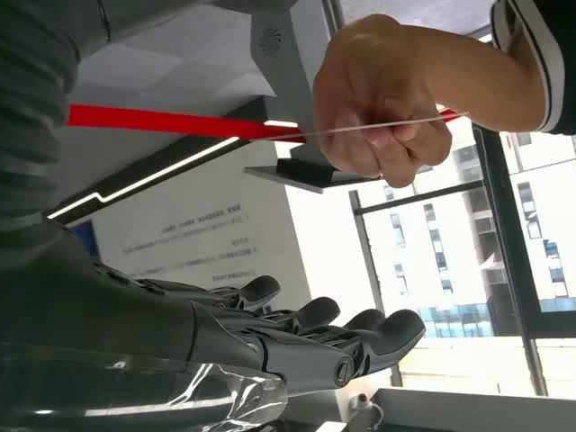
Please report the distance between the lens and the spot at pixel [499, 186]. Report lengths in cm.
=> Somewhere near 317.8 centimeters.
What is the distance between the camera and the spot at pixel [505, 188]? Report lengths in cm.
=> About 315.0 centimeters from the camera.
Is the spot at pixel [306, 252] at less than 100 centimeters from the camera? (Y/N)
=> N
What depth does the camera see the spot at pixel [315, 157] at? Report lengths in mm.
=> Looks like 1237 millimeters.
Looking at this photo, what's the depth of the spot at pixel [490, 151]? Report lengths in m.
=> 3.227 meters, roughly.
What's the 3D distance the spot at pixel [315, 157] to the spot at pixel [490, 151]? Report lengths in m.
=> approx 2.627 meters
